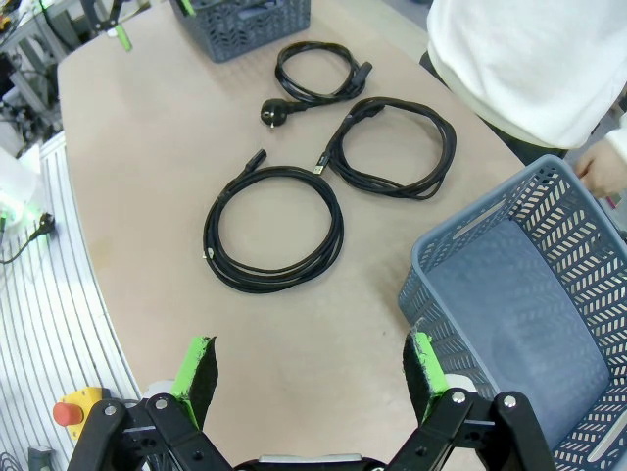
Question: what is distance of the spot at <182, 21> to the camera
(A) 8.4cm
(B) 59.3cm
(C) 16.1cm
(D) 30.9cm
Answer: (B)

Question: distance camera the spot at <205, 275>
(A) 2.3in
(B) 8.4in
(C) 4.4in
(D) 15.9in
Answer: (D)

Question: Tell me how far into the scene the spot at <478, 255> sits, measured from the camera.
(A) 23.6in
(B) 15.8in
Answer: (B)

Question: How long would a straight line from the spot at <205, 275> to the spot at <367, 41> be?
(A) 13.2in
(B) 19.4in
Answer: (B)

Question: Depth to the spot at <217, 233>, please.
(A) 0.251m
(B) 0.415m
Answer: (B)

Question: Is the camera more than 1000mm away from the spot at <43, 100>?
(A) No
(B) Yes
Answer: (B)

